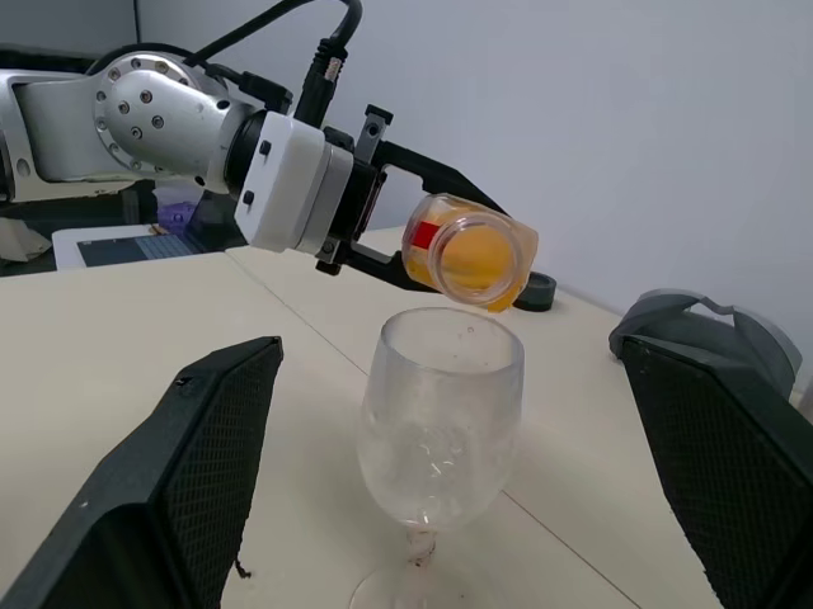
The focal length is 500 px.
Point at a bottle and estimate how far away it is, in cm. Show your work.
Location: (464, 250)
Opposite edges: (408, 226), (527, 279)
Span in pixels = √((527 - 408)² + (279 - 226)²) = 130 px
Actual span ≈ 5.8 cm
Distance = focal length × actual span / span in pixels = 500 × 5.8 / 130 = 22.3 cm
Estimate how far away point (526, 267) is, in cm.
21.8
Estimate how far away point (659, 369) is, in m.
0.09
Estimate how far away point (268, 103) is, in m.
0.24
